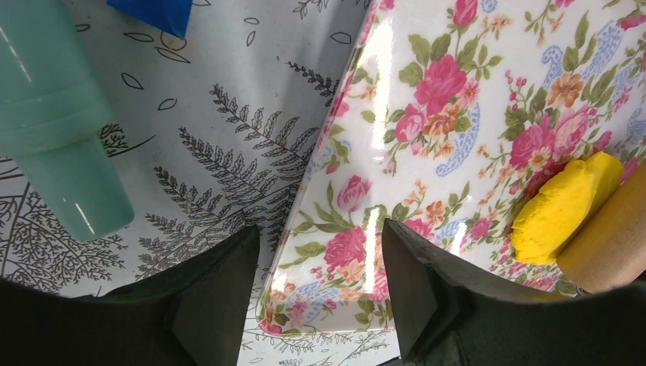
Operator: In a per-half count of items, which half's total, right or left, does the wooden rolling pin at (602, 258) not add to?
A. right
B. left
Robot: B. left
Operator: Which way does the teal tube at (55, 106) travel if it's shoved outward, away from the photo's middle, right or left?
A. left
B. right
Robot: A. left
Operator: Moving at the same steady speed straight from the camera, which could the gripper reach last, the teal tube at (55, 106) or the wooden rolling pin at (602, 258)?
A. the wooden rolling pin
B. the teal tube
Robot: A. the wooden rolling pin
Operator: From the camera's view, which side of the teal tube at (55, 106) faces away from the wooden rolling pin at (602, 258), right or left, so a sideways reach there won't hit the wooden rolling pin at (602, 258)?
A. right
B. left
Robot: B. left
Operator: If the teal tube at (55, 106) gets picked up only if it is not farther from the camera than the wooden rolling pin at (602, 258), does the teal tube at (55, 106) get picked up?
A. yes
B. no
Robot: A. yes
